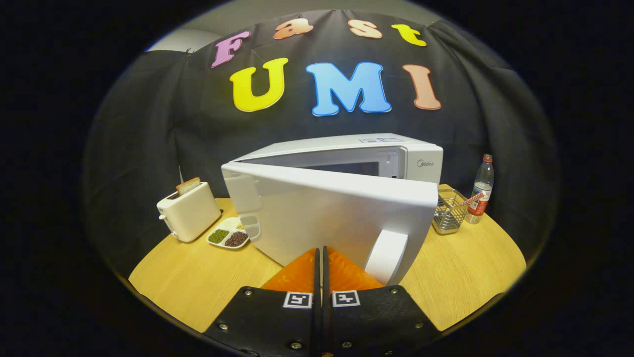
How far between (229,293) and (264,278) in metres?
0.093

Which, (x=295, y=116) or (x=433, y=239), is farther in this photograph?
(x=295, y=116)

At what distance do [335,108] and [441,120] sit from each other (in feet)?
1.683

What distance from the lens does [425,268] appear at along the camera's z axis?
0.704 ft

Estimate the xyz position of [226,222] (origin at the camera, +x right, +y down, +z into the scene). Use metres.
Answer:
(-0.312, 0.170, 0.477)

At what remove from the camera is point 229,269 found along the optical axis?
27.7cm

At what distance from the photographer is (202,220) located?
0.440 metres

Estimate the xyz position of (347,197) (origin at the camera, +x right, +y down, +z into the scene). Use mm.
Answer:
(23, 17, 120)

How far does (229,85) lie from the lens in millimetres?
609

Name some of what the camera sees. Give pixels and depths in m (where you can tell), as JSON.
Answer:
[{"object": "round wooden table", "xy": [197, 283]}, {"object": "wire basket", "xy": [448, 213]}, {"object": "white handle", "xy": [386, 255], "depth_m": 0.094}, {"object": "white toaster", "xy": [189, 210], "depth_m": 0.390}, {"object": "clear water bottle", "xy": [483, 187]}, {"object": "white microwave", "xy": [396, 158], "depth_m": 0.241}]

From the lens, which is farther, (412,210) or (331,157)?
(331,157)

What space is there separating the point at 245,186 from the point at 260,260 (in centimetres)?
22.0

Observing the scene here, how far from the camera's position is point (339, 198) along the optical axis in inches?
4.91

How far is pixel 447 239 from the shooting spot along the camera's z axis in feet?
0.869

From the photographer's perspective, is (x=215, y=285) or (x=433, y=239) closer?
(x=215, y=285)

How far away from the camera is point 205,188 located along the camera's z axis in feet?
1.573

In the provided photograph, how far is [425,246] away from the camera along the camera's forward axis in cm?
27.1

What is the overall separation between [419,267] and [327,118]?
676 millimetres
